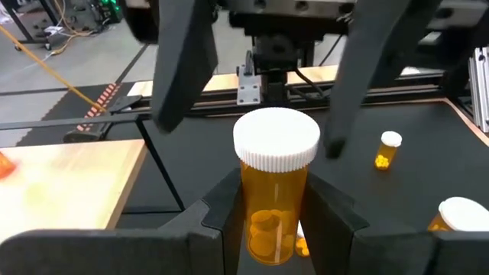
I need the width of the white cap near (276, 132).
=> Approx. 0.026 m
Depth reading at the tiny translucent orange pill bottle near (391, 138)?
=> Approx. 0.362 m
So how far is the tiny translucent orange pill bottle near (391, 138) from the white cap near (276, 132)?
=> Approx. 0.351 m
